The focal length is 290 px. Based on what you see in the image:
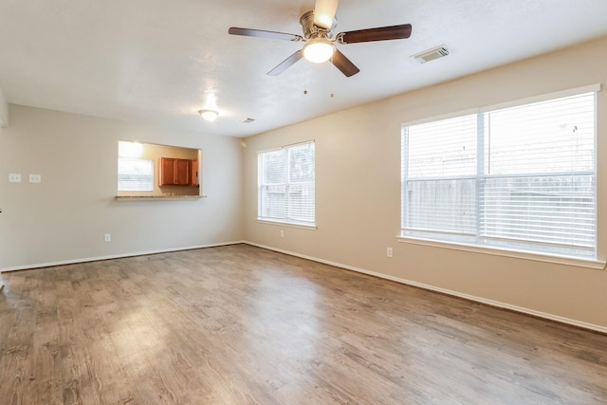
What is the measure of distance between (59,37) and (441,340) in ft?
13.0

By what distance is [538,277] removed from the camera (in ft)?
9.00

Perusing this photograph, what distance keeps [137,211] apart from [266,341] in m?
4.25

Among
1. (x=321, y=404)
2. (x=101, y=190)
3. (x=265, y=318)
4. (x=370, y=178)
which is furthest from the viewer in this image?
(x=101, y=190)

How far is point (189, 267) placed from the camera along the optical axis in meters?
4.55

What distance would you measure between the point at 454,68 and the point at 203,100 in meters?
3.09

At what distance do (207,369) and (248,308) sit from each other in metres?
1.03

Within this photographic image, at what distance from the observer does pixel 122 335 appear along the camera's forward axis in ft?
7.83

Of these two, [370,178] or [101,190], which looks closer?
[370,178]

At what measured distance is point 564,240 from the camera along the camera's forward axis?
104 inches

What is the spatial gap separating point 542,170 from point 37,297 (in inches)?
211

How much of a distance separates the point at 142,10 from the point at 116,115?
3310 mm

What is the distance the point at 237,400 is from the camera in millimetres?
1629

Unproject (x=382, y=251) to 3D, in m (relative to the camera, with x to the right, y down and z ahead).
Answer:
(1.08, 0.67, 4.00)

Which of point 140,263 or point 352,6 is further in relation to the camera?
point 140,263

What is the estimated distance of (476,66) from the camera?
296 cm

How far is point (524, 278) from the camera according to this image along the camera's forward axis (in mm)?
2824

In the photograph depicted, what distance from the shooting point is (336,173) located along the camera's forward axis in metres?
4.62

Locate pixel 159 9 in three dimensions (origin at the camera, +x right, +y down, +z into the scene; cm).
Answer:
(-102, -137, 208)

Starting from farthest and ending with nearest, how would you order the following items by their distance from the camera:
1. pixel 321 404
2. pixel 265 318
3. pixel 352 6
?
pixel 265 318, pixel 352 6, pixel 321 404

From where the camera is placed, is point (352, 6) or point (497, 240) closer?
point (352, 6)

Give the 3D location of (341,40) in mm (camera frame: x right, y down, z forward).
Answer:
(264, -1117, 2018)

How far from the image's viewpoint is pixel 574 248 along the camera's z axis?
102 inches
